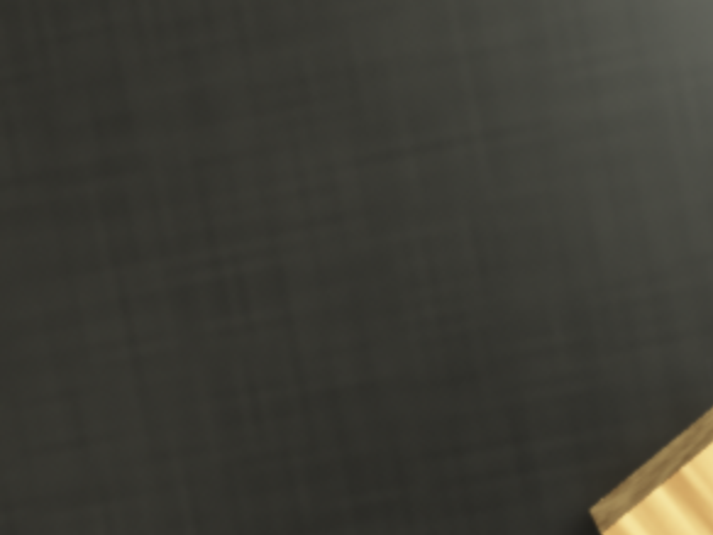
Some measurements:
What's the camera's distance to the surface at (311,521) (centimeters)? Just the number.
15.9

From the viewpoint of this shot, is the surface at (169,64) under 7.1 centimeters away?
no

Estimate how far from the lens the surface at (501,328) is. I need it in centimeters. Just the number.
15.6

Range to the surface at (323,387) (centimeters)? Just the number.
16.0

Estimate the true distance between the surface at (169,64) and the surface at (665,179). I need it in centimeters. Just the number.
8.4

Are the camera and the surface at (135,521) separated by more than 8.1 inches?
no

